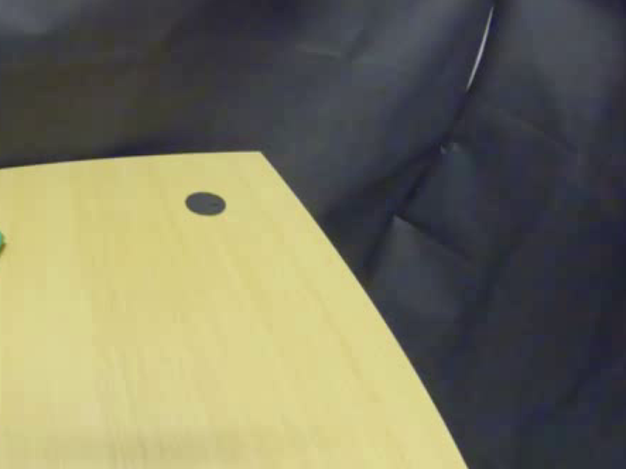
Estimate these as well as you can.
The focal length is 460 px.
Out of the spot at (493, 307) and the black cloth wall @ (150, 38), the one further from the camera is the spot at (493, 307).
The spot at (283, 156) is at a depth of 76cm.
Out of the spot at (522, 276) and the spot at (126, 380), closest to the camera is the spot at (126, 380).
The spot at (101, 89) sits 55cm from the camera.
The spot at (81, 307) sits 38cm from the camera.
